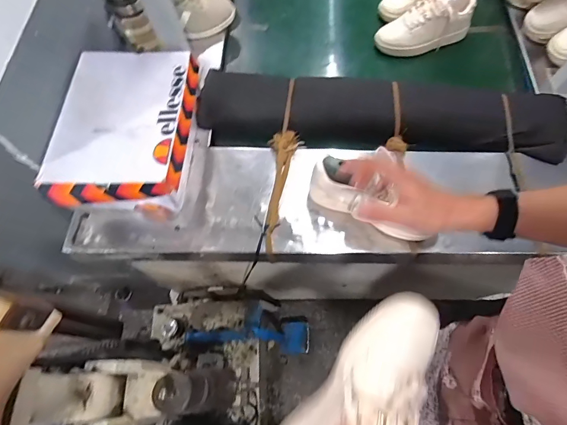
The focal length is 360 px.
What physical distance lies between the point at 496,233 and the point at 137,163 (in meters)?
0.563

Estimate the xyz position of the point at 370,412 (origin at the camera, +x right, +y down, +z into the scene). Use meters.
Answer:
(0.082, 0.186, 0.328)

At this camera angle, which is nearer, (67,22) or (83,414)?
(83,414)

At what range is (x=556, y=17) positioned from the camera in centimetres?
75.9

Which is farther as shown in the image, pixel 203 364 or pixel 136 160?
pixel 203 364

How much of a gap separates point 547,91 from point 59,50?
1020mm

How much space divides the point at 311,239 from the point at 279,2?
28.60 inches

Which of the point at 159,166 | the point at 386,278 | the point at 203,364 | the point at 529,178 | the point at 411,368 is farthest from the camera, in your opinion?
the point at 386,278

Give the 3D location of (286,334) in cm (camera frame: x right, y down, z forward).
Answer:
(1.7, 42.6, 126.5)

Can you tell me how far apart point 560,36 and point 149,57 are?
0.874m

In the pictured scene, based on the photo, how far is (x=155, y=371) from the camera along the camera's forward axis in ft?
1.899

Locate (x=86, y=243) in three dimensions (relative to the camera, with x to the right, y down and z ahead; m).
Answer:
(-0.360, 0.058, 0.701)

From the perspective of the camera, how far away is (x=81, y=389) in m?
0.526

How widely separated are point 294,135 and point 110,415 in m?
0.584

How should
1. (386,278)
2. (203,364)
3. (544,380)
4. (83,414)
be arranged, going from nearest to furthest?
(544,380) → (83,414) → (203,364) → (386,278)

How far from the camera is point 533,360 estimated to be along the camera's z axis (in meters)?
0.313

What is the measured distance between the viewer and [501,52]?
36.57 inches

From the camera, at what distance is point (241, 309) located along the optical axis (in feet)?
3.631

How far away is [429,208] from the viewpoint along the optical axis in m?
0.405

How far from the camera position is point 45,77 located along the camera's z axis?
0.674 m

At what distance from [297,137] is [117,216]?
402 millimetres

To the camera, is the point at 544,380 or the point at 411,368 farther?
the point at 411,368

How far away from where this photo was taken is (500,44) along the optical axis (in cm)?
93.3
